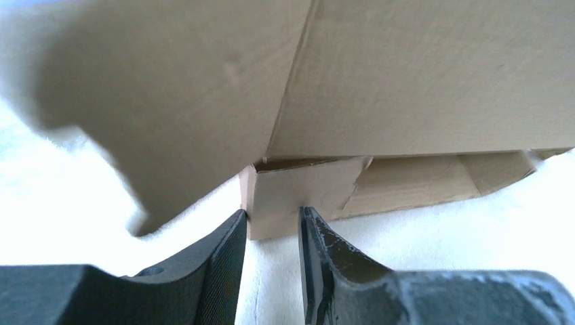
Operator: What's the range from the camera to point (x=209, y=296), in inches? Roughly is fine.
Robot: Close to 3 inches.
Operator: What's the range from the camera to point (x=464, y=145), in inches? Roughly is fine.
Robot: Close to 6 inches.
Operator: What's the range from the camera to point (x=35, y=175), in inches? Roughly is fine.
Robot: Close to 8 inches.
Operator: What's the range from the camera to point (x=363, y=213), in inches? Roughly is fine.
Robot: Close to 8 inches.
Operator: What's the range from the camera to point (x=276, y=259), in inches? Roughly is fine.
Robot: Close to 7 inches.
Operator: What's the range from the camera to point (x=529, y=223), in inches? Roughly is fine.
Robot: Close to 8 inches.
